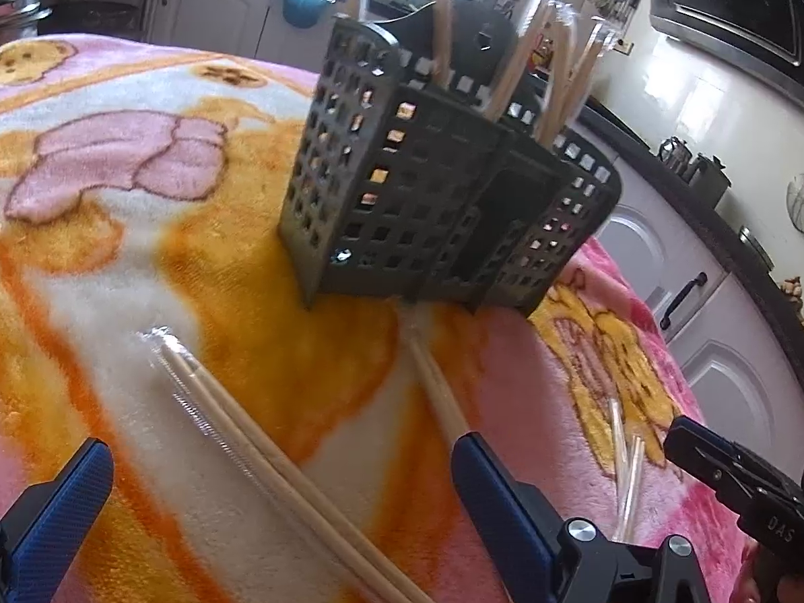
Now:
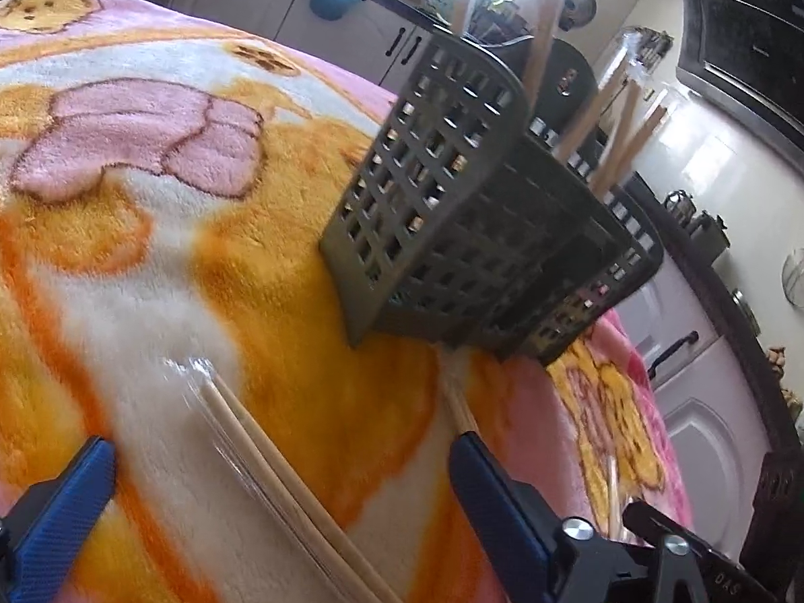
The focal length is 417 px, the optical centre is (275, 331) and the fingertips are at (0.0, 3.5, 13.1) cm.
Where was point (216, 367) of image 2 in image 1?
[177, 335]
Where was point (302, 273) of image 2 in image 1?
[259, 254]
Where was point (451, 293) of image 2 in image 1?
[390, 247]
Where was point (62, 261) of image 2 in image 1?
[49, 267]
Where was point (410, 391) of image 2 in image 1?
[368, 344]
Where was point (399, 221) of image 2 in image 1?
[326, 189]
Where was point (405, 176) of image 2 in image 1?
[326, 149]
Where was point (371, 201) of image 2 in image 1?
[307, 179]
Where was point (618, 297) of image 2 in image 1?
[584, 233]
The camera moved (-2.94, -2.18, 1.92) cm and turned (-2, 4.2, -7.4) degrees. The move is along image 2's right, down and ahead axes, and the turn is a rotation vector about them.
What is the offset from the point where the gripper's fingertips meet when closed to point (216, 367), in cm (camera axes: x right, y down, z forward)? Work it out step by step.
In image 1: (177, 335)
Lens distortion: small
Corrected for the turn = (177, 335) rotated by (2, -4.2, 7.4) degrees = (145, 305)
Disparity in x = 145 − 216 = -71 px
Pixels from centre = 145 − 275 = -130 px
Depth = (focal length × move right − pixels from centre × move ahead) ÷ disparity = (417 × (-2.94) − (-130) × 1.92) ÷ (-71) = (-1225.98 − (-249.6)) ÷ (-71) = -976.38 ÷ (-71) = 13.8 cm
Right of the camera = (x − centre x) × depth ÷ focal length = (216 − 275) × 13.8 ÷ 417 = -2.0 cm
Down from the camera = (y − centre y) × depth ÷ focal length = (367 − 331) × 13.8 ÷ 417 = 1.2 cm
Offset = (right, down, depth) − fingertips = (-2.0, 1.2, 13.8) − (0.0, 3.5, 13.1) = (-2.0, -2.3, 0.7) cm
Between the fingers? no
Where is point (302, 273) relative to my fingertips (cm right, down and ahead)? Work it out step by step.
In image 1: (259, 254)
Lens distortion: small
Corrected for the turn = (259, 254) rotated by (2, -4.2, 7.4) degrees = (239, 235)
Disparity in x = 239 − 302 = -63 px
Pixels from centre = 239 − 275 = -36 px
Depth = (focal length × move right − pixels from centre × move ahead) ÷ disparity = (417 × (-2.94) − (-36) × 1.92) ÷ (-63) = (-1225.98 − (-69.12)) ÷ (-63) = -1156.86 ÷ (-63) = 18.4 cm
Right of the camera = (x − centre x) × depth ÷ focal length = (302 − 275) × 18.4 ÷ 417 = 1.2 cm
Down from the camera = (y − centre y) × depth ÷ focal length = (273 − 331) × 18.4 ÷ 417 = -2.6 cm
Offset = (right, down, depth) − fingertips = (1.2, -2.6, 18.4) − (0.0, 3.5, 13.1) = (1.2, -6.1, 5.3) cm
Between the fingers? no
